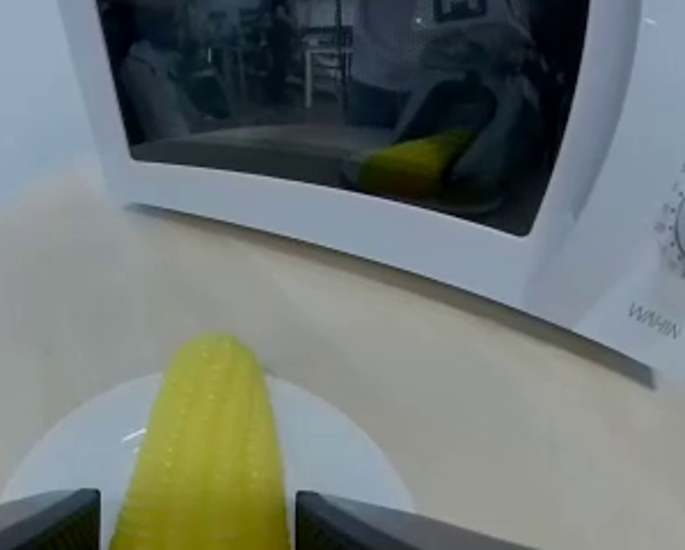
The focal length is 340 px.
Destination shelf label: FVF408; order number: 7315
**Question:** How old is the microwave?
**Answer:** Can't tell from the photo

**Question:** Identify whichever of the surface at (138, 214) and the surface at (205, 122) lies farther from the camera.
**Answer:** the surface at (138, 214)

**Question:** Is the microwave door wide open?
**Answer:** No, it's closed

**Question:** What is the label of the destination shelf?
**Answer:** FVF408

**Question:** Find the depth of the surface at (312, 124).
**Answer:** 0.195 m

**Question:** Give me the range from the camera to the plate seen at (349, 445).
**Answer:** 0.129 m

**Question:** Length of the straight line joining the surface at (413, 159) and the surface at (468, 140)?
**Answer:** 0.029 m

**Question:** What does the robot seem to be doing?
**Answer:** Handling corn near a microwave

